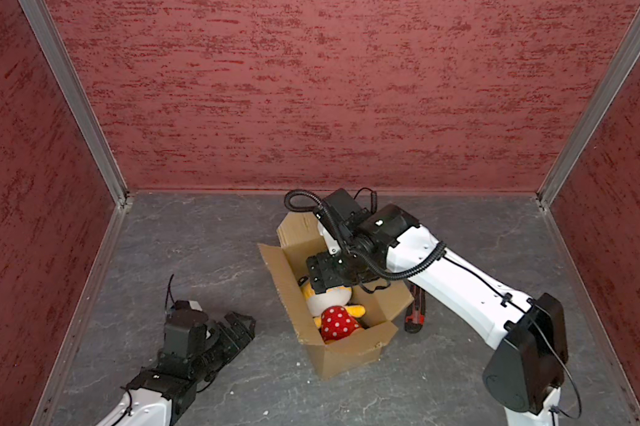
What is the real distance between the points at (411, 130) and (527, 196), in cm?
41.1
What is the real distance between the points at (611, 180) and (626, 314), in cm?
30.3
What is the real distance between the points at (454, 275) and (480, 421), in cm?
44.6
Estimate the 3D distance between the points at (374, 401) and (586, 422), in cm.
40.4
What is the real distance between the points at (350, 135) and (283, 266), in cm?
41.6
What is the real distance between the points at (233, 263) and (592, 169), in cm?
90.5
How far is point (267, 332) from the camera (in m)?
0.970
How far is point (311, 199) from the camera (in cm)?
67.7
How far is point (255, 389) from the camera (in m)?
0.890
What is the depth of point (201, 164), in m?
1.192
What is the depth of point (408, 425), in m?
0.849
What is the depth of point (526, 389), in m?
0.504
